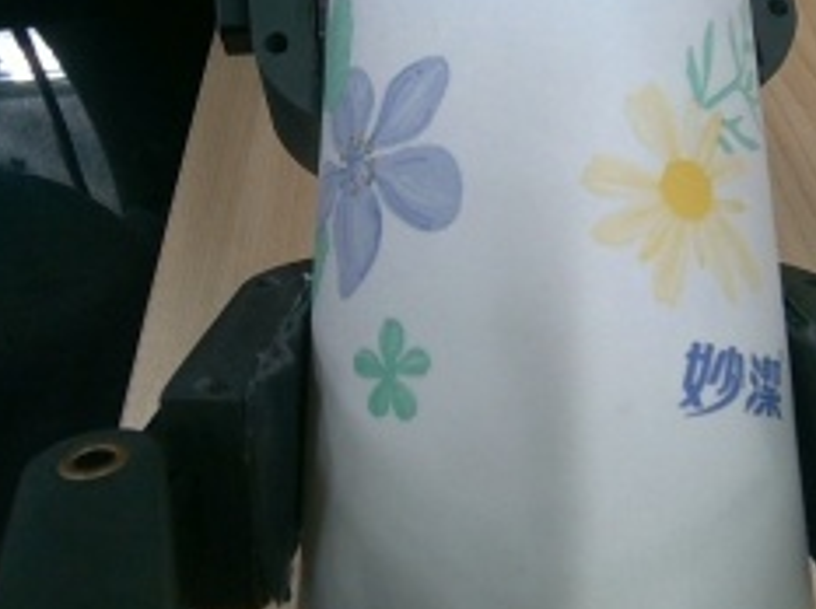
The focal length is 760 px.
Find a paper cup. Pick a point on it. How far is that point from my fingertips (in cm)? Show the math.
Where the fingertips would meet: pixel (524, 313), depth ≈ 11.2 cm
Paper cup: pixel (555, 484), depth ≈ 6.4 cm
Ahead = object depth − fingertip depth = 6.4 − 11.2 = -4.8 cm
Right of the fingertips ≈ -0.1 cm
Down from the fingertips ≈ 1.2 cm
Total distance = √(ahead² + right² + down²) = √((-4.8)² + (-0.1)² + 1.2²) = 4.9 cm
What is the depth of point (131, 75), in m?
0.41
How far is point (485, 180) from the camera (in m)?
0.07
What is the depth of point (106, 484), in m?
0.06
